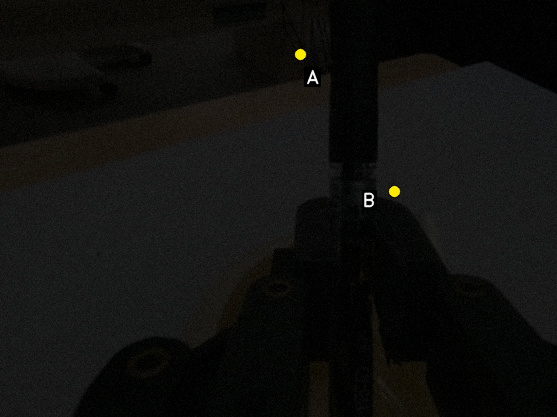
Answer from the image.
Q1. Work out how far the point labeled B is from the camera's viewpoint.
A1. 309 mm.

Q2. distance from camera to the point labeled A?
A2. 1617 mm.

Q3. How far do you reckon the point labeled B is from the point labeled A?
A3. 1460 mm.

